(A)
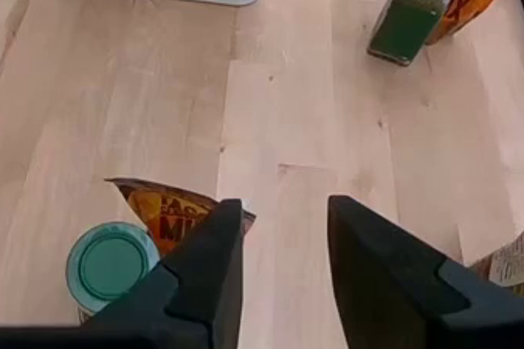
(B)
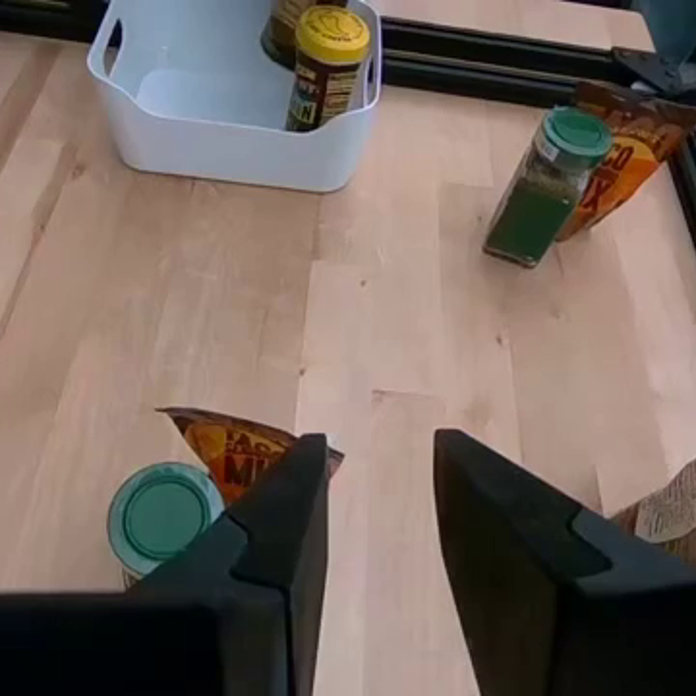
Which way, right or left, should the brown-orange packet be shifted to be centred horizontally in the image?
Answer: Right.
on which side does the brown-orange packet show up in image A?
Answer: Left.
